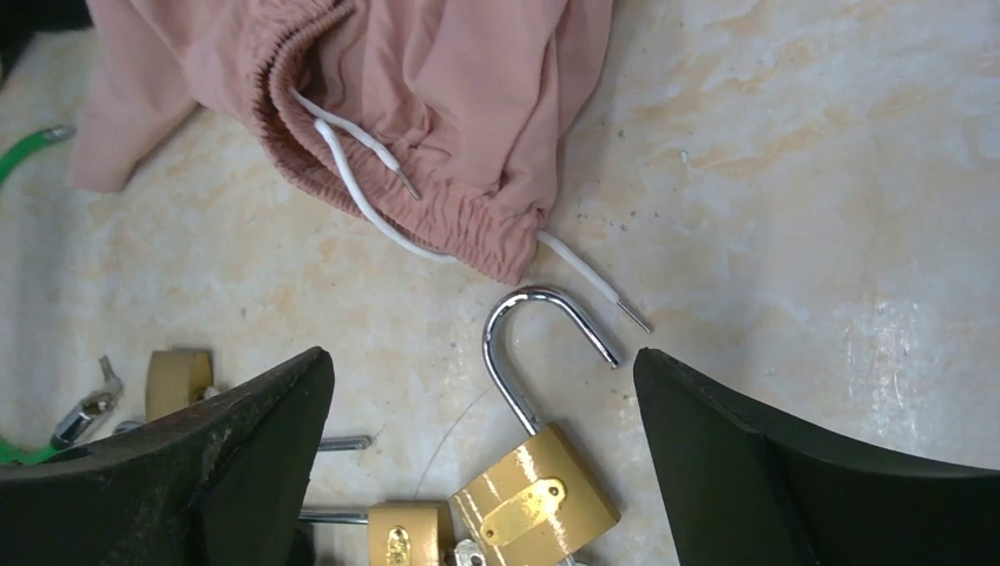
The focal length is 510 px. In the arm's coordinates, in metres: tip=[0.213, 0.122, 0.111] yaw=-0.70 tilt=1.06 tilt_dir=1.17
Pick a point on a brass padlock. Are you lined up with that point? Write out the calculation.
Brass padlock: at (535, 507)
Spot straight below the gripper: (587, 352)
Offset right in the picture ≈ -0.020 m
Offset up in the picture ≈ -0.068 m
Picture right, in the arm's axes = (cos(yaw), sin(yaw)) = (cos(-0.70), sin(-0.70)) = (0.765, -0.644)
Picture up, in the arm's axes = (-sin(yaw), cos(yaw)) = (0.644, 0.765)
Move = offset right · picture right + offset up · picture up = -0.020 · (0.765, -0.644) + (-0.068) · (0.644, 0.765) = (-0.059, -0.039) m
Target = tip + move = (0.213, 0.122) + (-0.059, -0.039) = (0.154, 0.083) m
Distance to move = √((-0.059)² + (-0.039)²) = 0.071 m
Lined up (within 0.02 m)? 0.071 ≥ 0.02, so no
